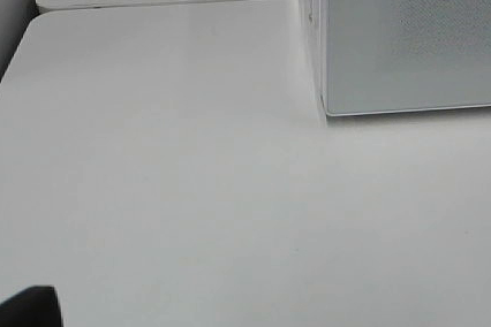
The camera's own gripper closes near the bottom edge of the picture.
Compute the up-down displacement of the white box-shaped microwave oven from the gripper's pointing axis in the gripper frame. In millimetres, please.
=> up by 32 millimetres
The white box-shaped microwave oven, left or right of the fingertips, and how much? In millimetres, please.
=> right by 115 millimetres
Along the approach direction, how far is the white box-shaped microwave oven past the fingertips? In millimetres, please.
=> 342 millimetres
